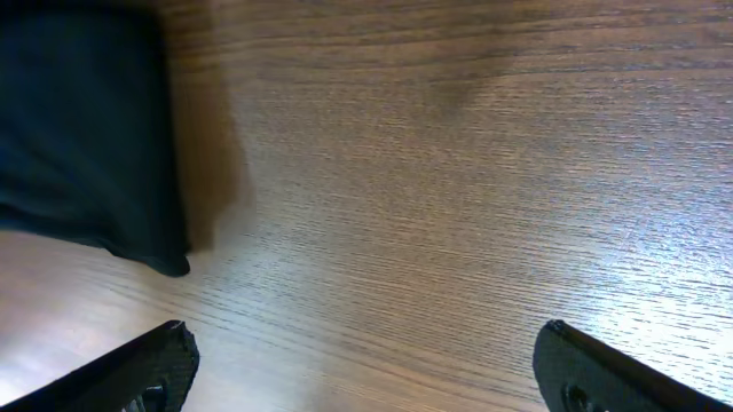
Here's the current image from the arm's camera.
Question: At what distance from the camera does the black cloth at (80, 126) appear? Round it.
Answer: 21 cm

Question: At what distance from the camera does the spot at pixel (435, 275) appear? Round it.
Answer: 18 cm

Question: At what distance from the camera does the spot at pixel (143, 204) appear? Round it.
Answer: 22 cm

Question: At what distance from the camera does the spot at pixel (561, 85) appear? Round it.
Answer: 13 cm

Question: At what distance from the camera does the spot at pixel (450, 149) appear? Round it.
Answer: 15 cm

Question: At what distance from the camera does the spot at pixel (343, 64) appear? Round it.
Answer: 15 cm

